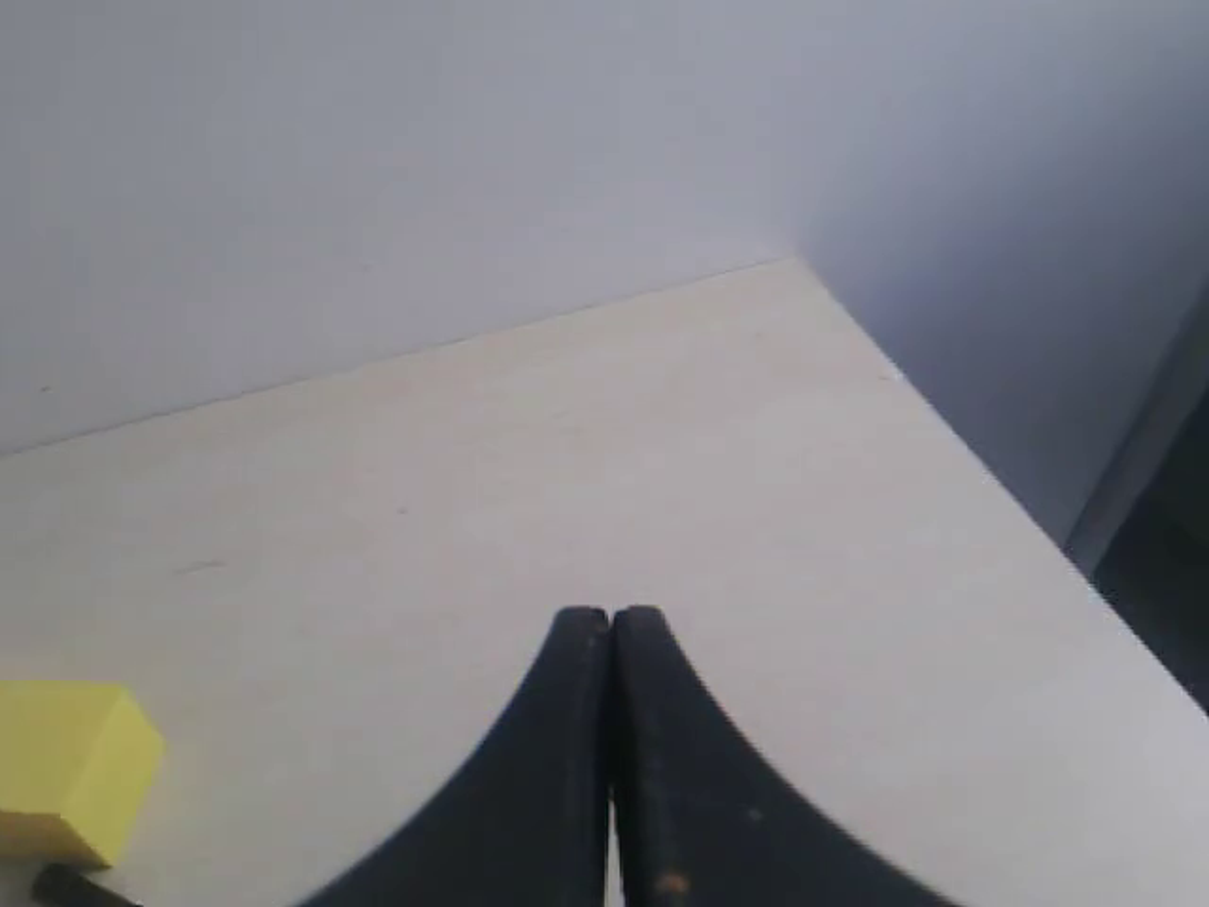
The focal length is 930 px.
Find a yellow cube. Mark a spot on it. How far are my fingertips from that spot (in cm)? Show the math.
Where the fingertips would meet: at (613, 678), depth ≈ 12.0 cm
Yellow cube: at (82, 751), depth ≈ 41.6 cm
Ahead = object depth - fingertip depth = 41.6 - 12.0 = 29.6 cm
Right of the fingertips ≈ -23.2 cm
Down from the fingertips ≈ 11.4 cm
Distance = √(ahead² + right² + down²) = √(29.6² + (-23.2)² + 11.4²) = 39.3 cm
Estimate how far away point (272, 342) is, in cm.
63.2
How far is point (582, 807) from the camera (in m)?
0.074
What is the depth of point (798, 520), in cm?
57.5
